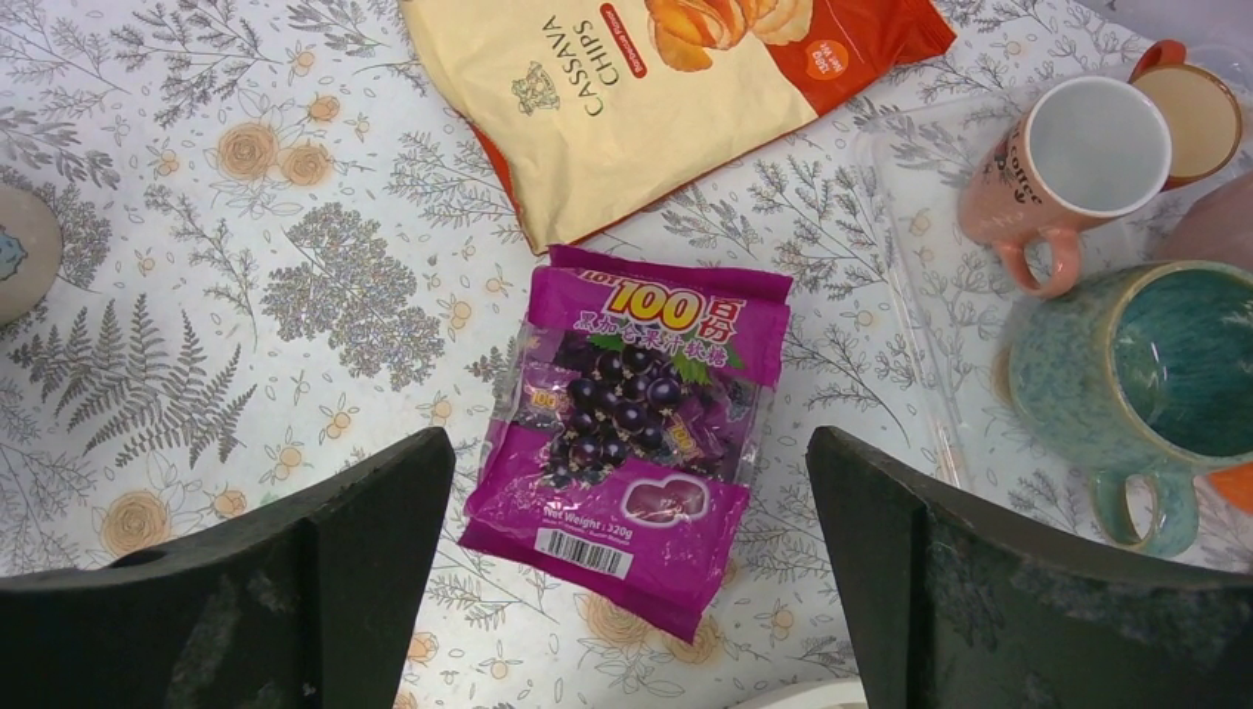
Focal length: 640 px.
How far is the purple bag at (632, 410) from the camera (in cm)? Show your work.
Real size ≈ 16.6 cm
Endpoints: (582, 585), (675, 266)
Size in the image = √((675 - 582)² + (585 - 266)²) = 332 px
Depth = focal length × real size / size in the image = 640 × 16.6 / 332 = 32.0 cm
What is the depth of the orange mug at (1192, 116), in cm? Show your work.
Real size ≈ 7.7 cm
Endpoints: (1167, 40), (1211, 173)
Size in the image = √((1211 - 1167)² + (173 - 40)²) = 140 px
Depth = focal length × real size / size in the image = 640 × 7.7 / 140 = 35.2 cm
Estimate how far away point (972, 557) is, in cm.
7.9
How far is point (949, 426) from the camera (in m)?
0.365
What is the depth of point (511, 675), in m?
0.352
